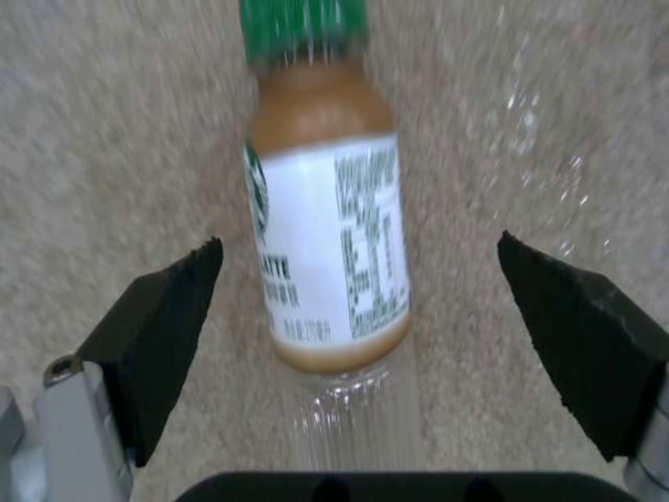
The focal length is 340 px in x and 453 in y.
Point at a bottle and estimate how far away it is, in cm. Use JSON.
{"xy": [321, 159], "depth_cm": 9.9}
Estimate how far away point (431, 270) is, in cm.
14.9
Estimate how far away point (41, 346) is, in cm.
15.2
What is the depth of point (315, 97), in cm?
10.0
